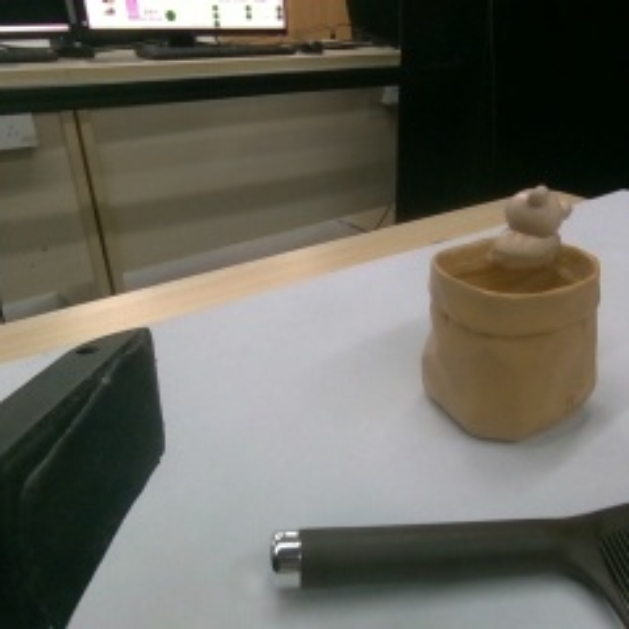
1. Which way should the camera turn, left or right, for the tan pot at x=509, y=349 to leave the frame before whatever is at the centre of the current view does?
1: right 2: left
2
2. If you had to point to where the tan pot at x=509, y=349 is, would you point left or right of centre?
1: right 2: left
1
